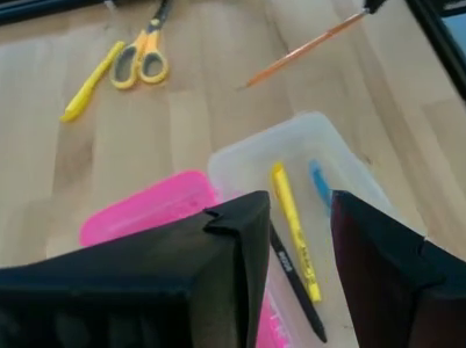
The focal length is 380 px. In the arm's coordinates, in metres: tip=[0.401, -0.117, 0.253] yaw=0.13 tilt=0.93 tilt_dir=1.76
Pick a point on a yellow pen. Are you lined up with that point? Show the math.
Yellow pen: pixel (294, 229)
Where the gripper would land if lowered straight down: (293, 324)
Gap right in the picture ≈ 0.006 m
Gap up in the picture ≈ 0.081 m
Picture right, in the arm's axes = (cos(yaw), sin(yaw)) = (cos(0.13), sin(0.13)) = (0.992, 0.130)
Picture up, in the arm's axes = (-sin(yaw), cos(yaw)) = (-0.130, 0.992)
Move = gap right × picture right + gap up × picture up = 0.006 × (0.992, 0.130) + 0.081 × (-0.130, 0.992) = (-0.005, 0.081) m
Goal = tip + move = (0.401, -0.117) + (-0.005, 0.081) = (0.396, -0.036) m
Distance to move = √((-0.005)² + 0.081²) = 0.081 m
Lined up (within 0.02 m)? 0.081 ≥ 0.02, so no
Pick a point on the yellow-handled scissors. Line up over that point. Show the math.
Yellow-handled scissors: pixel (142, 51)
Where the gripper would land if lowered straight down: (293, 324)
Gap right in the picture ≈ -0.182 m
Gap up in the picture ≈ 0.331 m
Picture right, in the arm's axes = (cos(yaw), sin(yaw)) = (cos(0.13), sin(0.13)) = (0.992, 0.130)
Picture up, in the arm's axes = (-sin(yaw), cos(yaw)) = (-0.130, 0.992)
Move = gap right × picture right + gap up × picture up = -0.182 × (0.992, 0.130) + 0.331 × (-0.130, 0.992) = (-0.224, 0.305) m
Goal = tip + move = (0.401, -0.117) + (-0.224, 0.305) = (0.177, 0.188) m
Distance to move = √((-0.224)² + 0.305²) = 0.378 m
Already lined up (within 0.02 m)? 0.378 ≥ 0.02, so no
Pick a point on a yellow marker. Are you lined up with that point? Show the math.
Yellow marker: pixel (91, 81)
Where the gripper would land if lowered straight down: (293, 324)
Gap right in the picture ≈ -0.243 m
Gap up in the picture ≈ 0.286 m
Picture right, in the arm's axes = (cos(yaw), sin(yaw)) = (cos(0.13), sin(0.13)) = (0.992, 0.130)
Picture up, in the arm's axes = (-sin(yaw), cos(yaw)) = (-0.130, 0.992)
Move = gap right × picture right + gap up × picture up = -0.243 × (0.992, 0.130) + 0.286 × (-0.130, 0.992) = (-0.278, 0.252) m
Goal = tip + move = (0.401, -0.117) + (-0.278, 0.252) = (0.123, 0.135) m
Distance to move = √((-0.278)² + 0.252²) = 0.375 m
Lined up (within 0.02 m)? 0.375 ≥ 0.02, so no
